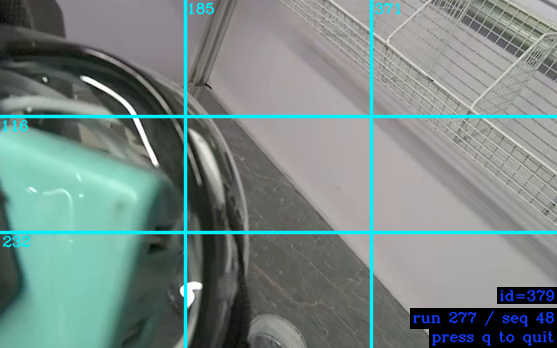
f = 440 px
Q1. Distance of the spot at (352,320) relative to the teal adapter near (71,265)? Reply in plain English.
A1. I'd say 23.6in.

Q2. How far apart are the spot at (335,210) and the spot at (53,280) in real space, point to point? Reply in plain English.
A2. About 28.4in.

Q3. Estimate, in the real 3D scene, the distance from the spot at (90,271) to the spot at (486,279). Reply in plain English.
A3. Roughly 25.5in.

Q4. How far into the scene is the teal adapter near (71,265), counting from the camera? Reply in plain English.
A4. It's about 2.5in away.

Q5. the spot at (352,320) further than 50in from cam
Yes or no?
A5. No

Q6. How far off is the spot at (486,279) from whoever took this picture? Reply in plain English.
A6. The spot at (486,279) sits about 24.4in away.

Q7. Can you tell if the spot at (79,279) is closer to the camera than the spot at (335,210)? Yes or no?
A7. Yes

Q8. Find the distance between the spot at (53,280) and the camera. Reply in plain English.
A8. 2.5in.

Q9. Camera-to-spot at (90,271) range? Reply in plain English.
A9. The depth is 2.5in.

